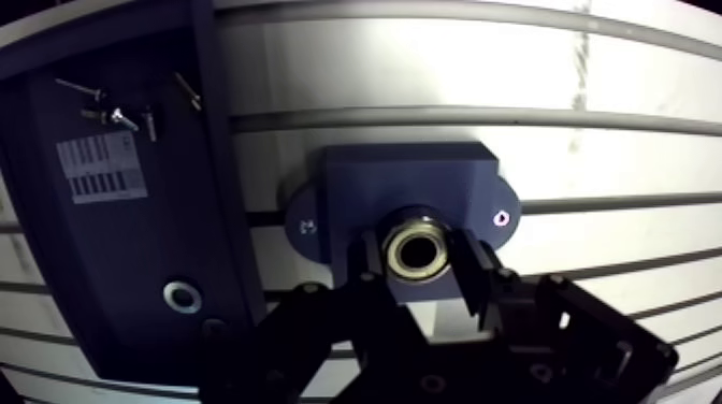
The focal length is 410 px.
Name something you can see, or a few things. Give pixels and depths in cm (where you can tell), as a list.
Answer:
- small metal ring [183,297]
- white printed label [99,171]: 18.5 cm

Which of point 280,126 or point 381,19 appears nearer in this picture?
point 381,19

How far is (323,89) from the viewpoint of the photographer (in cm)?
17.7

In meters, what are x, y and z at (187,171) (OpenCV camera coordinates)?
(-0.075, -0.017, 0.187)

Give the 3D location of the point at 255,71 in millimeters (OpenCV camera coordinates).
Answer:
(-40, -60, 173)

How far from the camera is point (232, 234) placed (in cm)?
18.3

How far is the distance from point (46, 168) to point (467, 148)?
218mm

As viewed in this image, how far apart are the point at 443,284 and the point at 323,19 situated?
13.4cm

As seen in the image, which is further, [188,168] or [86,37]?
[188,168]

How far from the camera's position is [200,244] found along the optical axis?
0.205m

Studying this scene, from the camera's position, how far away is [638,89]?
0.175 meters

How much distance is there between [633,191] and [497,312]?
0.163m

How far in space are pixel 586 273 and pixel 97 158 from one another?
294 millimetres

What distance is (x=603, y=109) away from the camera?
0.592 feet

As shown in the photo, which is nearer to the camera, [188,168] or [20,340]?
[188,168]

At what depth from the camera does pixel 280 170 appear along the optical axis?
0.195m

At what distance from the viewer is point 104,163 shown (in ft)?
0.600

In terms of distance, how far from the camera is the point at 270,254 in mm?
216
